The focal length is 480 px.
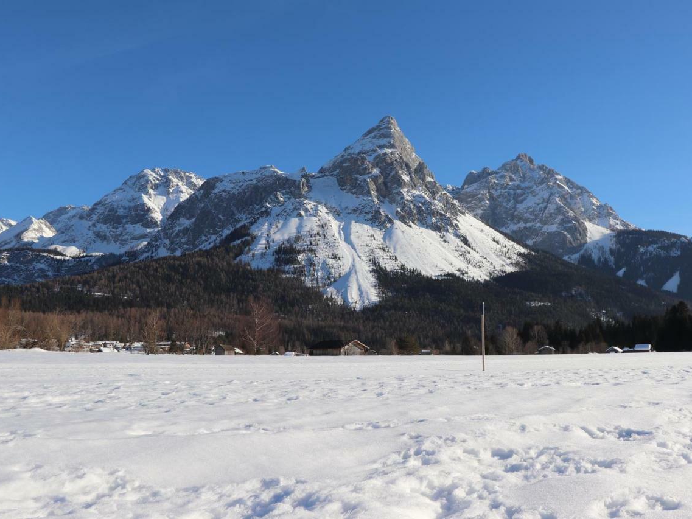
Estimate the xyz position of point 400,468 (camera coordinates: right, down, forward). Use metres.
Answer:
(0.77, 2.94, 6.72)

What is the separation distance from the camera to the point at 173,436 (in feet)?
26.4

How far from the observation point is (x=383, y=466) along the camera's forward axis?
6807 millimetres

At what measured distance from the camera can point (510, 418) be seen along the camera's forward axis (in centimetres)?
953

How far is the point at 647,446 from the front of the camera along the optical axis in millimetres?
7736

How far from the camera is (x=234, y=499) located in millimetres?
5676

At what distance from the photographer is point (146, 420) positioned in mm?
9708

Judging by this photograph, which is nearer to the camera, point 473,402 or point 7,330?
point 473,402

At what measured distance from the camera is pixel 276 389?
16232 mm

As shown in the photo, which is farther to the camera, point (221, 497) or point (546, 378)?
point (546, 378)

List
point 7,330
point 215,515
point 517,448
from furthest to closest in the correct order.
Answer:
point 7,330 > point 517,448 > point 215,515

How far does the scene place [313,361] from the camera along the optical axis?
38468mm

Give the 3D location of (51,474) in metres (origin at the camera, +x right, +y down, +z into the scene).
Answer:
(-3.80, 2.79, 6.22)

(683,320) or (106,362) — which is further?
(683,320)

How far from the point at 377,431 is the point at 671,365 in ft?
79.0

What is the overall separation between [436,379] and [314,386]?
520cm

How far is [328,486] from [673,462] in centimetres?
513

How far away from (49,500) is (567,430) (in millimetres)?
8183

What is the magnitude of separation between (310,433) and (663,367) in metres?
23.8

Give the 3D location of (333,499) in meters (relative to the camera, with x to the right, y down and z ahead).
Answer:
(-0.15, 2.83, 5.64)

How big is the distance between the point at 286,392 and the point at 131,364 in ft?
73.1

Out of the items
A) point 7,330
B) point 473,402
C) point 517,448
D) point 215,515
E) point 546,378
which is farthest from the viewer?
point 7,330

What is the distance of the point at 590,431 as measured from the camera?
8.76m
